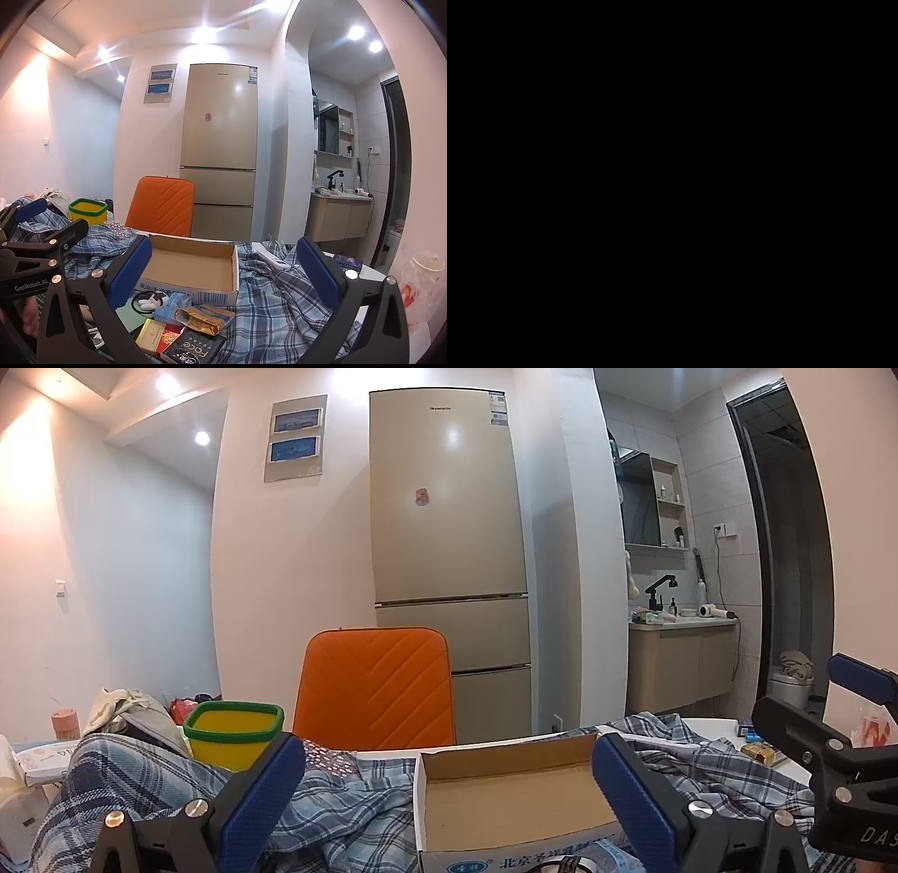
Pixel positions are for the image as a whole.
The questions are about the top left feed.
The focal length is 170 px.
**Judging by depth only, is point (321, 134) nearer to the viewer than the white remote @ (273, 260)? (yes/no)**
No

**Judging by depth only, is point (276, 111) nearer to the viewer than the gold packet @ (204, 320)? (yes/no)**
No

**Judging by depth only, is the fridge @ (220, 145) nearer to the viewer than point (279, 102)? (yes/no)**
Yes

